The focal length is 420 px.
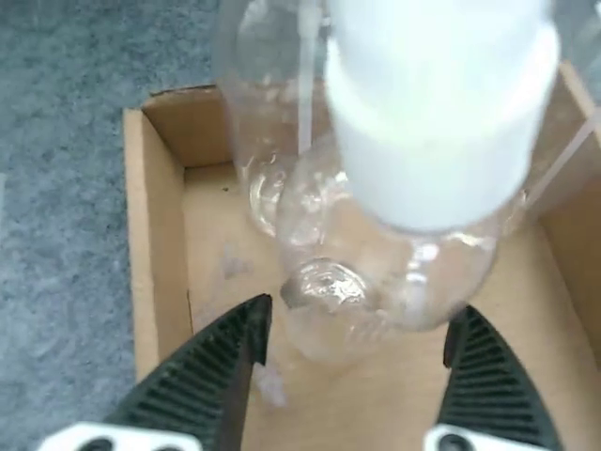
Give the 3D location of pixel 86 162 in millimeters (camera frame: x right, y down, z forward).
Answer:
(-91, -26, 172)

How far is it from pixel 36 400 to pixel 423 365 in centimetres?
13.2

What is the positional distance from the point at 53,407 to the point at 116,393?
21 mm

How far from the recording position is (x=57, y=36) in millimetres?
193

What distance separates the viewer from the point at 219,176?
0.557 ft

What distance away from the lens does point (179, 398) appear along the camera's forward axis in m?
0.081

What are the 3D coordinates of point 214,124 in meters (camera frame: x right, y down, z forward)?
(-0.034, -0.035, 0.147)

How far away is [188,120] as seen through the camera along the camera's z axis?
5.66 inches

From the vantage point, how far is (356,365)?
149 mm

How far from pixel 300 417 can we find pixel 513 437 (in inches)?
3.22

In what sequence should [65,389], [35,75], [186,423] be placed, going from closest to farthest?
[186,423] < [65,389] < [35,75]

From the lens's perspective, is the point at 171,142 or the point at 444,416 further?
the point at 171,142

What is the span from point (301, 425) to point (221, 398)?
0.067 meters

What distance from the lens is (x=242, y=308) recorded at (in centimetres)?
11.0

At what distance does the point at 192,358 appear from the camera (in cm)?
9.1

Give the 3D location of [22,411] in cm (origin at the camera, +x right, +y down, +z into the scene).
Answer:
(-9.5, 6.1, 13.9)

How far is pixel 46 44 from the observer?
0.627ft

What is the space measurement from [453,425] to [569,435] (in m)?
0.096

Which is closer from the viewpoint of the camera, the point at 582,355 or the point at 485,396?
the point at 485,396

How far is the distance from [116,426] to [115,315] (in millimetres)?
89

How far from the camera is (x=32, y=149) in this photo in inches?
6.79

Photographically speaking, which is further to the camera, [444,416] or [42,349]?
[42,349]

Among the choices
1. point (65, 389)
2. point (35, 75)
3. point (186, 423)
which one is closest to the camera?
point (186, 423)
